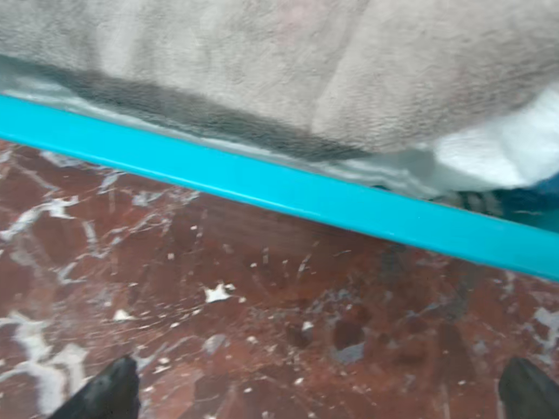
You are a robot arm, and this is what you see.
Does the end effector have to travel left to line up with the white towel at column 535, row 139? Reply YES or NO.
NO
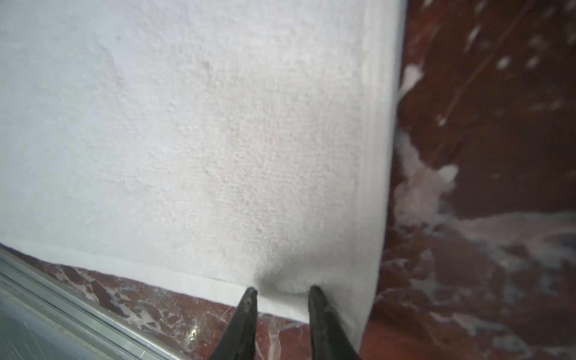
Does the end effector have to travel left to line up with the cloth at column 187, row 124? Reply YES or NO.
YES
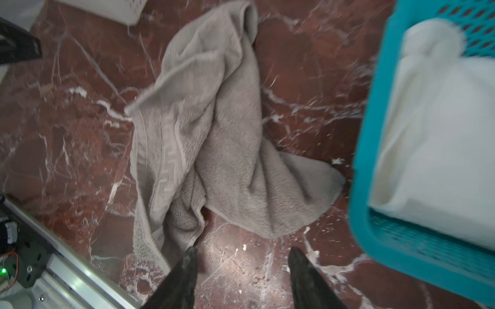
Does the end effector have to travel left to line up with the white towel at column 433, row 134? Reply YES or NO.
NO
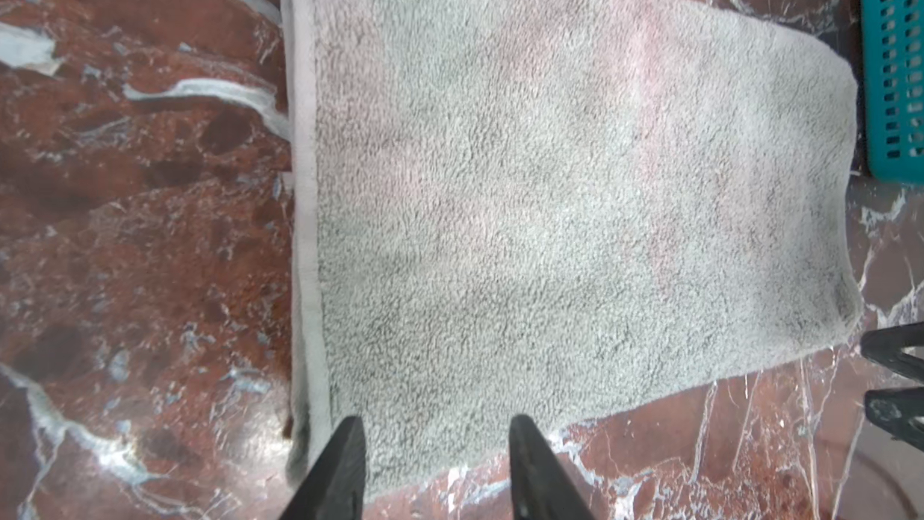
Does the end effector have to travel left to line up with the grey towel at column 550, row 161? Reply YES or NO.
NO
